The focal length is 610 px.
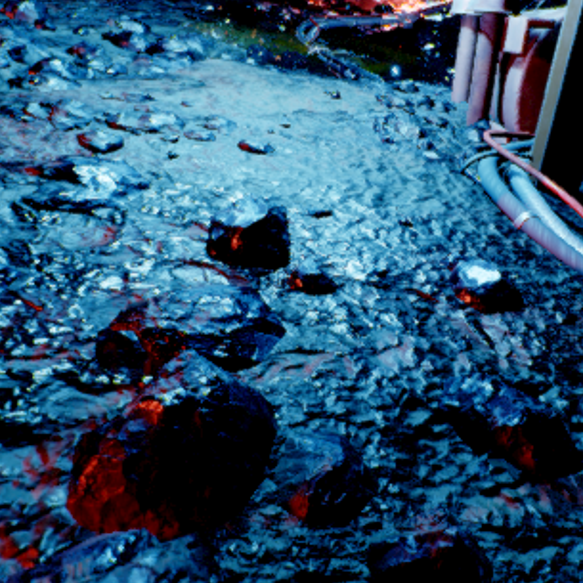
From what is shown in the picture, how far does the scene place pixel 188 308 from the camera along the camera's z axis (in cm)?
128

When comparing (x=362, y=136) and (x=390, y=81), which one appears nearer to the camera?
(x=362, y=136)

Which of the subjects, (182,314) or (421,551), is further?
(182,314)

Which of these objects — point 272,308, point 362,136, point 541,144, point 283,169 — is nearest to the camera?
point 272,308

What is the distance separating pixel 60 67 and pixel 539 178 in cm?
226

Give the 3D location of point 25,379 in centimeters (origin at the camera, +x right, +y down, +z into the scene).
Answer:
(-44, 14, 114)

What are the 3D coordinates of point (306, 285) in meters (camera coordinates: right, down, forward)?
(0.05, -0.02, 1.48)

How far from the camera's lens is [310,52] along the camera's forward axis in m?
5.07

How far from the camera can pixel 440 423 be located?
1.16 meters

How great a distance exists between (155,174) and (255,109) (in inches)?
39.7

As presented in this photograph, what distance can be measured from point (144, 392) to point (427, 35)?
6705mm

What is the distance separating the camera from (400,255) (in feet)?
5.63

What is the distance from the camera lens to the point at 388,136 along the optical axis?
9.11 feet

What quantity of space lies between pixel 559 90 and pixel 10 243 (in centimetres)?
192

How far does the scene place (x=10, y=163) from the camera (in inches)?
74.8

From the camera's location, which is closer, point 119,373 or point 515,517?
point 515,517

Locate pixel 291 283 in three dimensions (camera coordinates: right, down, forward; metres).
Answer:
(0.01, -0.02, 1.50)

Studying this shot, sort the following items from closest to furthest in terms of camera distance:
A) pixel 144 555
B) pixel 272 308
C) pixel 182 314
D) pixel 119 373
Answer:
pixel 144 555, pixel 119 373, pixel 182 314, pixel 272 308

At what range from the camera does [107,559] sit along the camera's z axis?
30.2 inches

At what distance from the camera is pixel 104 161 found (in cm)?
195

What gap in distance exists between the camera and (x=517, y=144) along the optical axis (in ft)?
8.54

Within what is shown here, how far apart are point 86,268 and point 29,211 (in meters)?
0.32

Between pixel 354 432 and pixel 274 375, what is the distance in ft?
0.65
